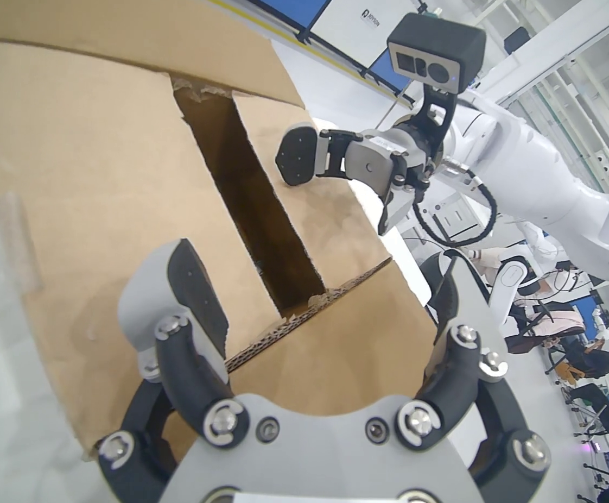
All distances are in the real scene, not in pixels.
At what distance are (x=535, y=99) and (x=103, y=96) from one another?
23.267 ft

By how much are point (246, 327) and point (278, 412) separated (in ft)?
0.375

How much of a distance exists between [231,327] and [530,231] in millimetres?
1903

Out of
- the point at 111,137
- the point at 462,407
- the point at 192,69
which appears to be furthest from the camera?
the point at 192,69

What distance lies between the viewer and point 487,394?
72mm

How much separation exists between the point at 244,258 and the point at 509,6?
6791 millimetres

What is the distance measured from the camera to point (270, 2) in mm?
2149

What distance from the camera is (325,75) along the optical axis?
2.694m

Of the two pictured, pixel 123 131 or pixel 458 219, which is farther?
pixel 458 219

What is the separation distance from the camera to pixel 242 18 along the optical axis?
6.622ft

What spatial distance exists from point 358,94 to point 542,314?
3082 millimetres

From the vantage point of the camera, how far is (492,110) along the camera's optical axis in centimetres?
28.7

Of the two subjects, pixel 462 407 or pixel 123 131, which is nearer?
pixel 462 407

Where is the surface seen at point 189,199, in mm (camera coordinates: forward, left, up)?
(183, 80, 36)

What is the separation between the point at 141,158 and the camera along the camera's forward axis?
0.171m

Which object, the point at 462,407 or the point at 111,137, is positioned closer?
the point at 462,407

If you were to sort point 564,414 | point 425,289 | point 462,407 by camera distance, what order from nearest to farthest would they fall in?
point 462,407 < point 425,289 < point 564,414

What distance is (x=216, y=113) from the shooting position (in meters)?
0.278

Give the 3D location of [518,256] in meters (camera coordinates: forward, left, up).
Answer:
(1.568, -1.395, -0.033)

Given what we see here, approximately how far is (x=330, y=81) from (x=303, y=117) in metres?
2.901

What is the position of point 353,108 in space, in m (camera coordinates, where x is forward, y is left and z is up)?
(2.830, -0.543, 1.609)

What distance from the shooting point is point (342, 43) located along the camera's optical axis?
2.911 metres

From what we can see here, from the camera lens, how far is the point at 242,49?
0.994 ft
